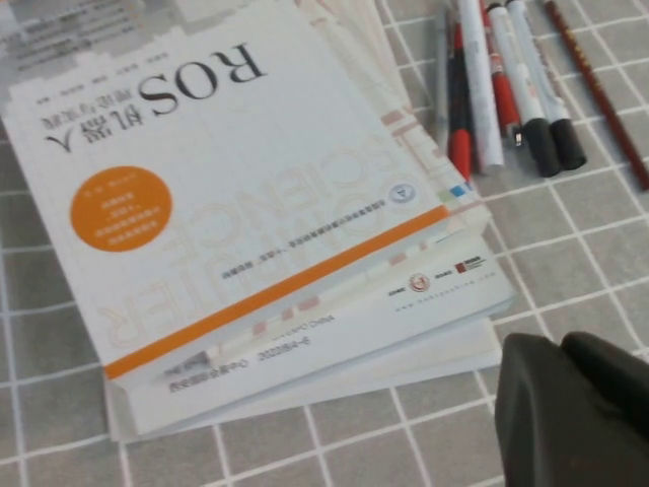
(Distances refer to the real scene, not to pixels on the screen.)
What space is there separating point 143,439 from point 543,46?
1.261ft

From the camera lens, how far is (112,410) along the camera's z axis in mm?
319

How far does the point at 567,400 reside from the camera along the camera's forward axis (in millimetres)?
86

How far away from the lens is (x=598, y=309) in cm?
36.0

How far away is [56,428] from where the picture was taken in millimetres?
315

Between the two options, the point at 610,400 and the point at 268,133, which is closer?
the point at 610,400

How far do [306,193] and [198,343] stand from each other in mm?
96

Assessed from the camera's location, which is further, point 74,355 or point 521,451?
point 74,355

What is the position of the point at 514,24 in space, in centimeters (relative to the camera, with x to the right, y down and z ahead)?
(13.7, -16.4, 45.4)

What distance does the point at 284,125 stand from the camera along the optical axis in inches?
13.62

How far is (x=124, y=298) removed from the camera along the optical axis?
29.4cm

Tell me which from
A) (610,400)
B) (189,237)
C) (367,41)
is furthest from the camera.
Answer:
(367,41)

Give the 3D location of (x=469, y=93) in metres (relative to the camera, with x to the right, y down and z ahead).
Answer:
(0.097, -0.106, 0.422)

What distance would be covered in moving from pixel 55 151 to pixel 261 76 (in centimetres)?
12.1

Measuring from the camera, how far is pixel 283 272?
30.2 centimetres

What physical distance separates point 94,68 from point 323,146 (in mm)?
144

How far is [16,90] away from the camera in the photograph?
354 mm

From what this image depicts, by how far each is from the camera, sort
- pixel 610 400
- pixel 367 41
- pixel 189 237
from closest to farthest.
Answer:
pixel 610 400, pixel 189 237, pixel 367 41

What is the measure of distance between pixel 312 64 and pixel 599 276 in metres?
0.212

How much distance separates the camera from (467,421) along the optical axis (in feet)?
1.057

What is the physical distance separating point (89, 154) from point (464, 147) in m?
0.225

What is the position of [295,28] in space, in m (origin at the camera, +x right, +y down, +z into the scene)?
(-0.019, -0.136, 0.381)

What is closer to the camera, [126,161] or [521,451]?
[521,451]
